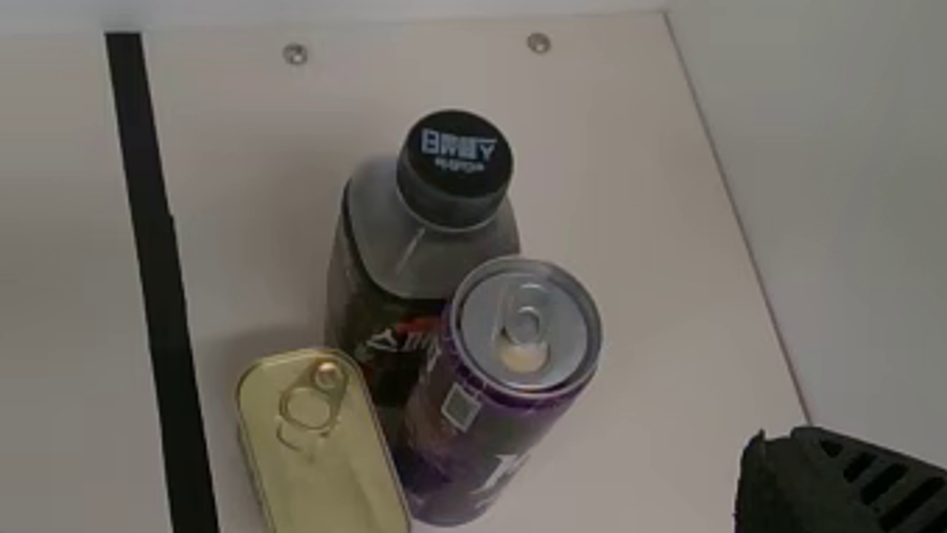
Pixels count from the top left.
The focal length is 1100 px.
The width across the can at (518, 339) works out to 2.0 inches.
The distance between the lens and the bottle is 15.4 inches.
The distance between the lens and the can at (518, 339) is 14.9 inches.
